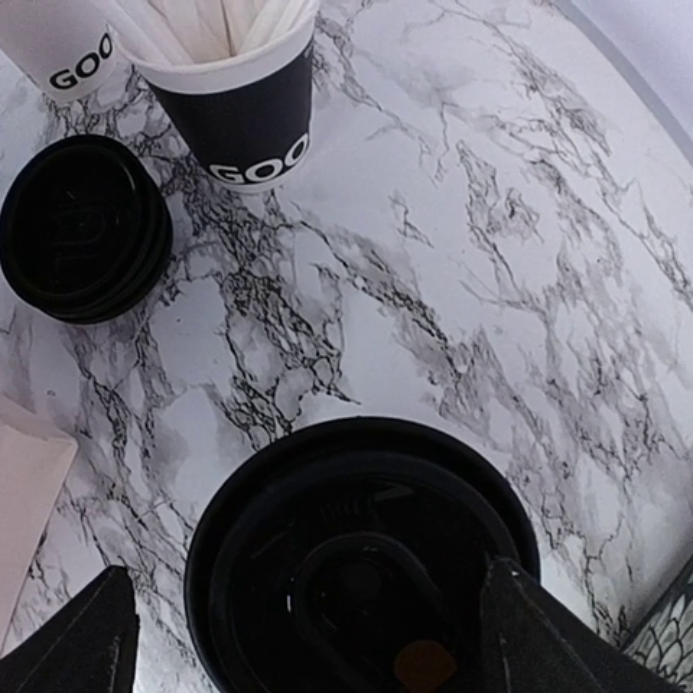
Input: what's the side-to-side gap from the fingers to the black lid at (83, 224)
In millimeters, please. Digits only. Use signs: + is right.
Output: -112
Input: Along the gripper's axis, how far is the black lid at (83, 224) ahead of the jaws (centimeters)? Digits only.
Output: 17.3
